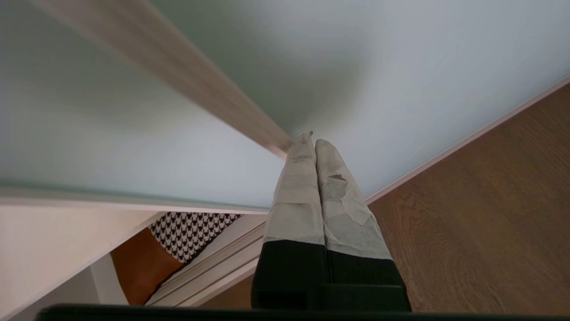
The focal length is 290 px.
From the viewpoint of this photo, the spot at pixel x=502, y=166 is 76.5 centimeters away.
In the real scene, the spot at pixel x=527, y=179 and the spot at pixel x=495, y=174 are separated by 7.5 centimeters, point to point.
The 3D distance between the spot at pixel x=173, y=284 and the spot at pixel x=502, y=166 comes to 99.3 centimeters.
